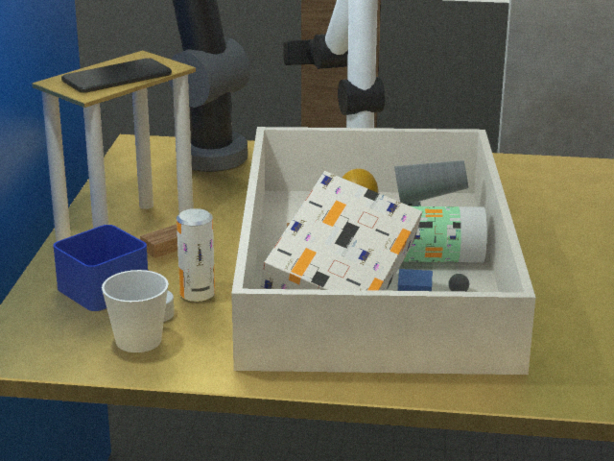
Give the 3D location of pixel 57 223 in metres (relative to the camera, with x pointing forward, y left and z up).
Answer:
(1.997, 0.407, 0.012)

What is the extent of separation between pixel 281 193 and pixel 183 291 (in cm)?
40.9

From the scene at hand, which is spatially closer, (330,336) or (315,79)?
(330,336)

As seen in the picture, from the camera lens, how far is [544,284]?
1892 mm

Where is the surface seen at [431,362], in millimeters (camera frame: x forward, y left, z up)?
(1658, -168, -178)

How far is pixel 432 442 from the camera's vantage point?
2851mm

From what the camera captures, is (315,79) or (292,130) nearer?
(292,130)

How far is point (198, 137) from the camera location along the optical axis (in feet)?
7.486

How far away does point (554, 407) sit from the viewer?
1.594 meters

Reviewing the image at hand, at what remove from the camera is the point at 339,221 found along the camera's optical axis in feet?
5.734

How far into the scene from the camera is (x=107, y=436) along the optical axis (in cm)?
277.5

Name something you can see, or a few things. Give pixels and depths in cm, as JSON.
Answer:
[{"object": "bin", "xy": [92, 253], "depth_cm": 190.3}, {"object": "can", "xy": [196, 254], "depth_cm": 179.8}]

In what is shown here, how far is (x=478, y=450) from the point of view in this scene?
2.822 meters

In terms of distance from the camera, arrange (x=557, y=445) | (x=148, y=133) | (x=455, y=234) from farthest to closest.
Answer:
(x=557, y=445) → (x=148, y=133) → (x=455, y=234)

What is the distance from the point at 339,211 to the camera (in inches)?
69.29

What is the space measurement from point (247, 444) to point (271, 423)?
99 mm

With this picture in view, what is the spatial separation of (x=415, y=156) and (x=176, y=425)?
1077 millimetres

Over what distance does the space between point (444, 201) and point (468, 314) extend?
559 millimetres
